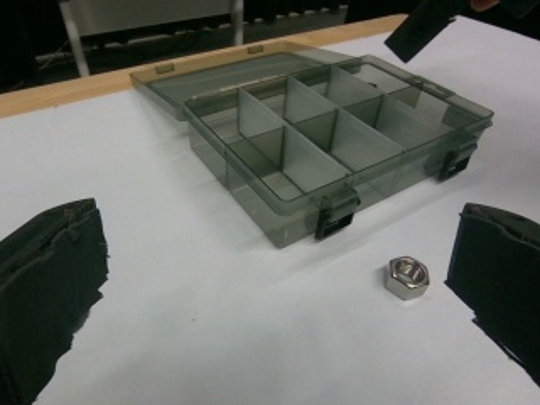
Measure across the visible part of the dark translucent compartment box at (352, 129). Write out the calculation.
True size ≈ 21.1 cm
Opposite edges: (202, 160), (475, 104)
Size in pixels = √((475 - 202)² + (160 - 104)²) = 279 px
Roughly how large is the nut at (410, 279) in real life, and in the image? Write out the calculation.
True size ≈ 2.1 cm
Opposite edges: (389, 269), (426, 288)
Size in pixels = √((426 - 389)² + (288 - 269)²) = 42 px
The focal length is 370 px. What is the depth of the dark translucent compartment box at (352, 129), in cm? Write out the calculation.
Depth = focal length × true size / size in pixels = 370 × 21.1 / 279 = 28.0 cm
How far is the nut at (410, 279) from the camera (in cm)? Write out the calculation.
Depth = focal length × true size / size in pixels = 370 × 2.1 / 42 = 18.5 cm
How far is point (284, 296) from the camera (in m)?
0.202
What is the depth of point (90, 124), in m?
0.326
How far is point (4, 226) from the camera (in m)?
0.236
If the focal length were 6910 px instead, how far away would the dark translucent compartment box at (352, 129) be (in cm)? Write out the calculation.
Depth = focal length × true size / size in pixels = 6910 × 21.1 / 279 = 522.6 cm
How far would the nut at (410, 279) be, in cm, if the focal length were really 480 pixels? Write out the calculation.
Depth = focal length × true size / size in pixels = 480 × 2.1 / 42 = 24.0 cm
